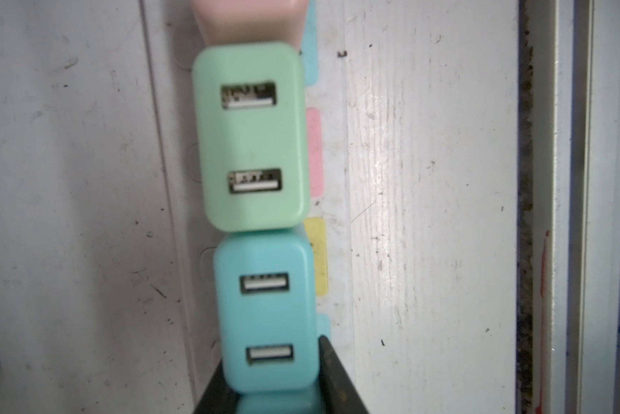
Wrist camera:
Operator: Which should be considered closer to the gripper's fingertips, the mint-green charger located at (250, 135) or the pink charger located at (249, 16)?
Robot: the mint-green charger
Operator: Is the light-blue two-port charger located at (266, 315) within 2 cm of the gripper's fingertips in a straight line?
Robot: no
